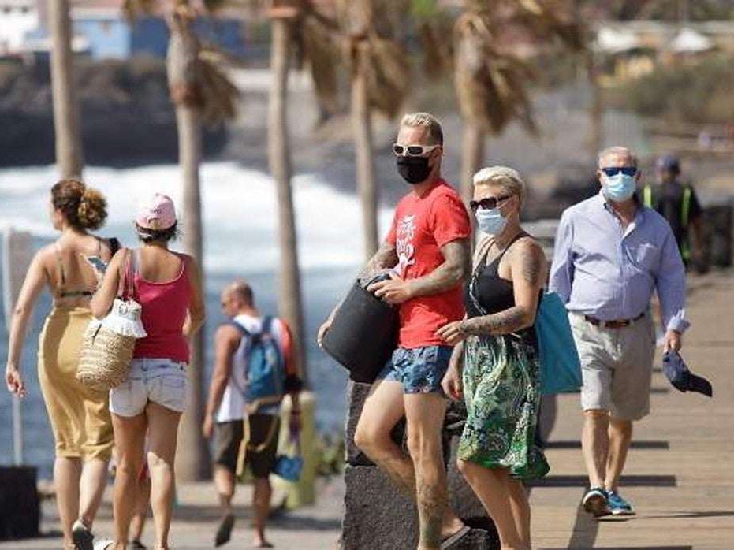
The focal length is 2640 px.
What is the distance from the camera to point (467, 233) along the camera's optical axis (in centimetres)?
1067

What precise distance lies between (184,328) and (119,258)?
21.4 inches

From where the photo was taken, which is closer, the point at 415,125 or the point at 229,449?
the point at 415,125

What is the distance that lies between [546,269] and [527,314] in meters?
0.41

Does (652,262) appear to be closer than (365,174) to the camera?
Yes

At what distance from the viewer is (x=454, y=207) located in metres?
10.7

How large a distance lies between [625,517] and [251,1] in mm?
24998

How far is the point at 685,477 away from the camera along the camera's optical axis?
1459 cm

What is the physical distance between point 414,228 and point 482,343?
54 centimetres

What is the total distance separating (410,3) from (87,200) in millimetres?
33579

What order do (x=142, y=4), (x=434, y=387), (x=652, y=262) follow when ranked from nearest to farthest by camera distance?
(x=434, y=387)
(x=652, y=262)
(x=142, y=4)

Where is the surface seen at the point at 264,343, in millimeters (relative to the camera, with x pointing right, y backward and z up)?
(-669, -17211, -445)

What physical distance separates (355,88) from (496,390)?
98.7 ft

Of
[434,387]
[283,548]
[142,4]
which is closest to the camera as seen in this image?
[434,387]

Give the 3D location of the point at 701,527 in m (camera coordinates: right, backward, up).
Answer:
(1.62, -12.80, -1.22)

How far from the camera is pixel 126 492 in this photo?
40.1 ft

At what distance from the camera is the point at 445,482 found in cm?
1089

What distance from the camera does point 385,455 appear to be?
10.9 m

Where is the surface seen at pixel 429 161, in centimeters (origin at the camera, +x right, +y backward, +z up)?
(25, -1068, 46)

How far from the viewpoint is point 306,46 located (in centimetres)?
3849

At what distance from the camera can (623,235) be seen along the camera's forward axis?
1266cm

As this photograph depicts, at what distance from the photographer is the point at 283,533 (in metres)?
22.2

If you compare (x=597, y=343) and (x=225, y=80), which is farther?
(x=225, y=80)
